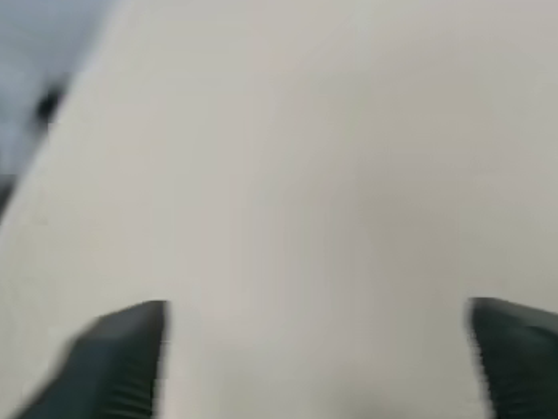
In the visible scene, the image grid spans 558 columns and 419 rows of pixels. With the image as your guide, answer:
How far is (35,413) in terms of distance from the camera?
0.066 metres

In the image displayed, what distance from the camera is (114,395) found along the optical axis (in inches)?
2.86

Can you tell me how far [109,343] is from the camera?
7.8 centimetres

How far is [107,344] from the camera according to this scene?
3.04 inches
